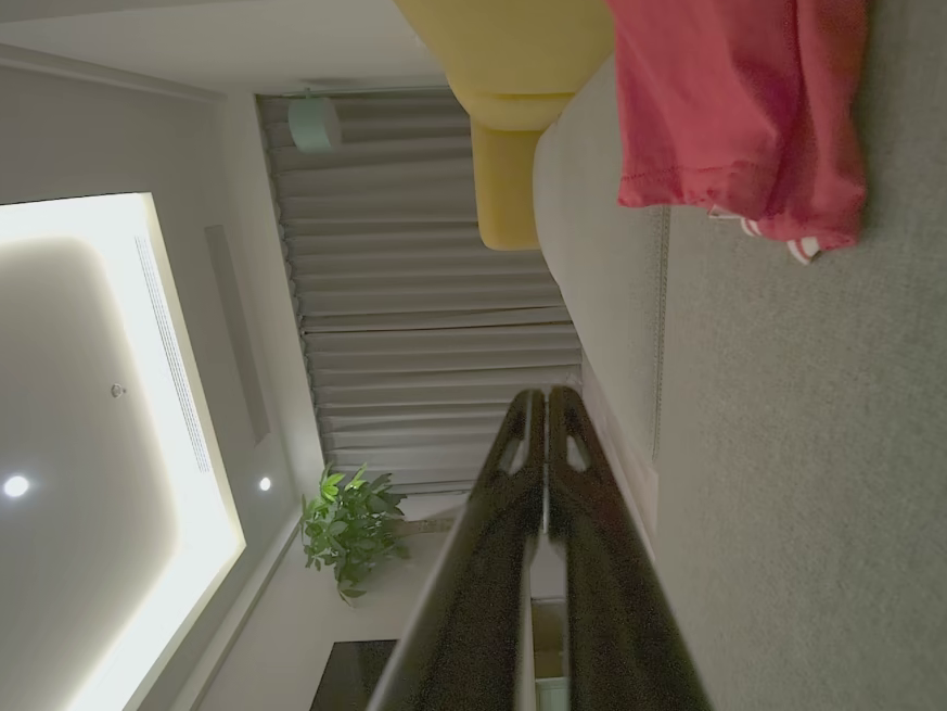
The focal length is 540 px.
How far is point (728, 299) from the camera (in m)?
0.262
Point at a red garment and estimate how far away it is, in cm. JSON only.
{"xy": [736, 1], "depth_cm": 16.7}
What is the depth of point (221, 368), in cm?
321.2
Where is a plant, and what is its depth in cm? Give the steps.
Location: (354, 513)
Opposite edges: (349, 481), (358, 596)
Apparent size = sqrt((358 - 349)^2 + (596 - 481)^2) = 115 px
Actual size: about 71.2 cm
Depth = focal length * actual size / apparent size = 540 * 71.2 / 115 = 334.3 cm
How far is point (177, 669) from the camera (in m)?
2.630
